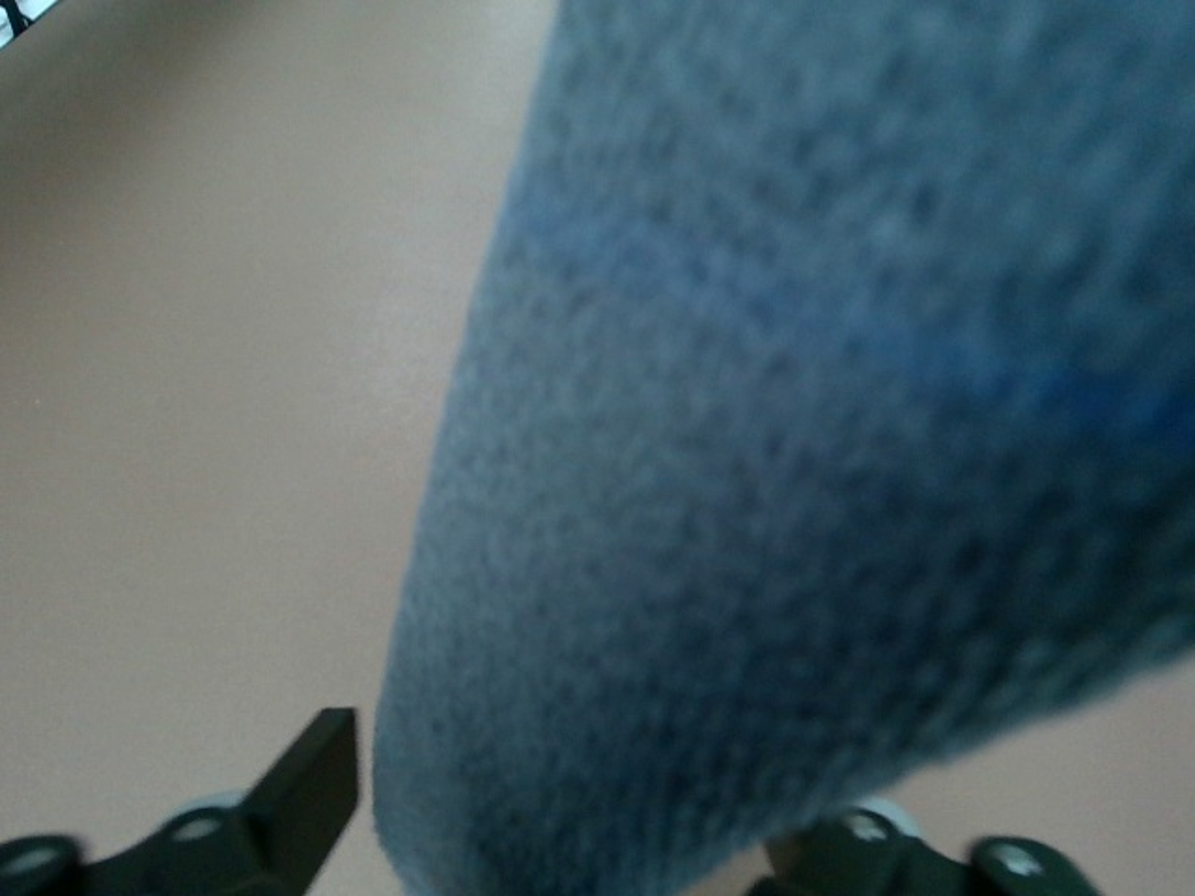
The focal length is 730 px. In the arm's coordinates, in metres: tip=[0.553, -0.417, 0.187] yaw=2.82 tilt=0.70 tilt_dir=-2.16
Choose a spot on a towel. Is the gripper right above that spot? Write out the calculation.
Towel: at (811, 495)
Spot straight below the gripper: (557, 729)
Gap right in the picture ~ 0.010 m
Gap up in the picture ~ -0.001 m
Picture right, in the arm's axes = (cos(yaw), sin(yaw)) = (cos(2.82), sin(2.82)) = (-0.949, 0.316)
Picture up, in the arm's axes = (-sin(yaw), cos(yaw)) = (-0.316, -0.949)
Move = gap right * picture right + gap up * picture up = 0.010 * (-0.949, 0.316) + (-0.001) * (-0.316, -0.949) = (-0.009, 0.004) m
New position = tip + move = (0.553, -0.417) + (-0.009, 0.004) = (0.544, -0.413) m
Distance to move = sqrt((-0.009)**2 + 0.004**2) = 0.010 m
Lined up (within 0.02 m)? 0.010 < 0.02, so yes
